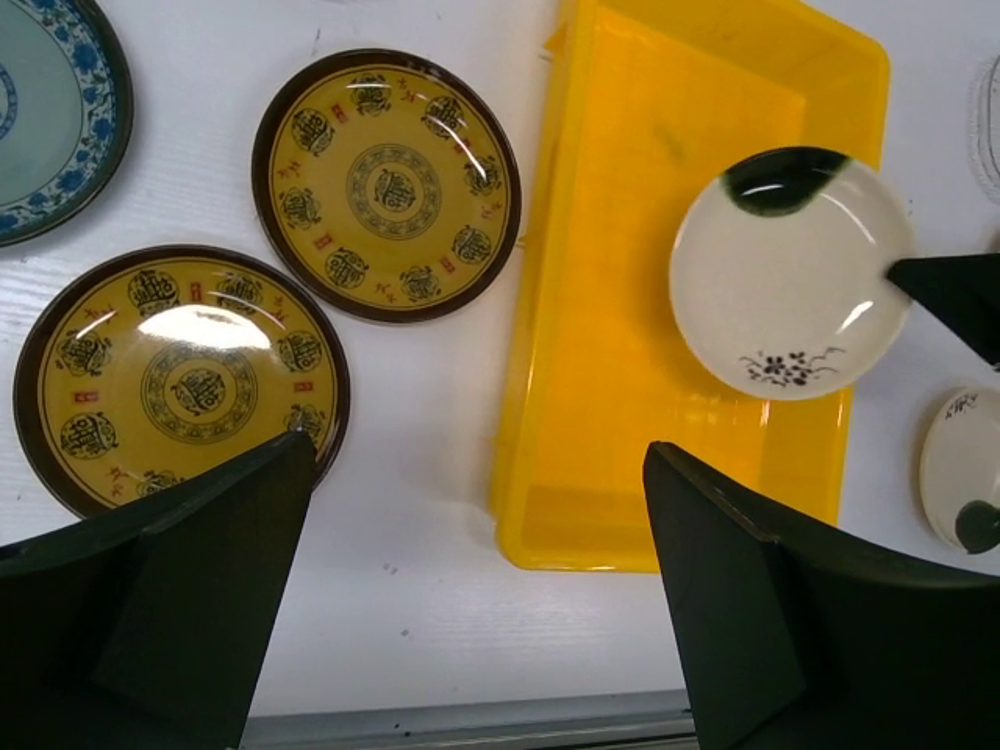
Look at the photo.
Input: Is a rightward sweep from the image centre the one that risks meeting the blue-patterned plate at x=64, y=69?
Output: no
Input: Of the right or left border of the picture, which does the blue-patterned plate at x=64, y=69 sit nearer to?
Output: left
